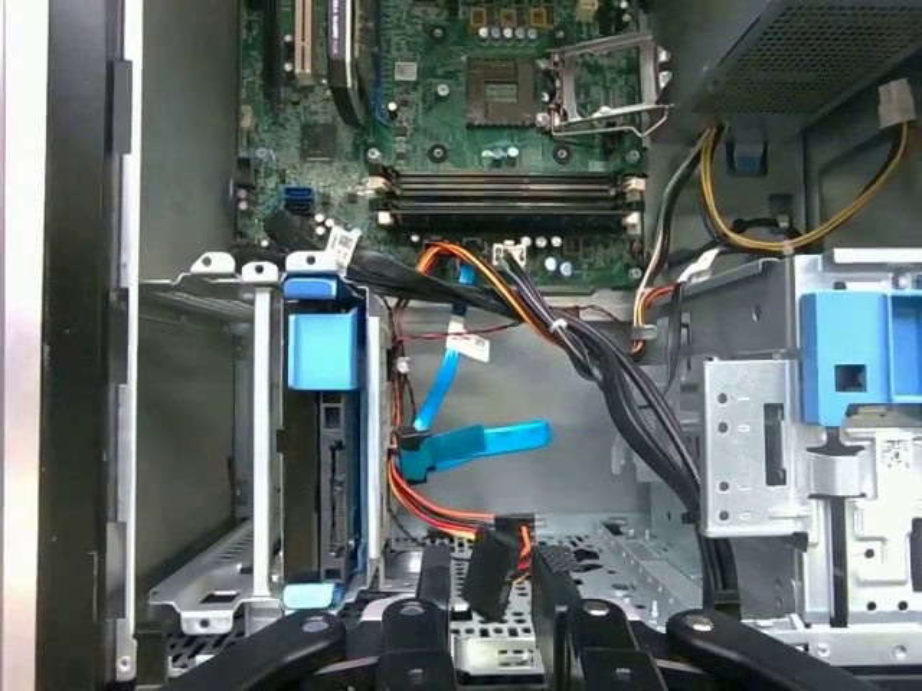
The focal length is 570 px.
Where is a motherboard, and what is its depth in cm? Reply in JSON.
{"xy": [398, 121], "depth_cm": 34.3}
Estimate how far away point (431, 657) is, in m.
0.094
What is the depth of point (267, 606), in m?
0.195
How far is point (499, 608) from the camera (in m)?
0.171
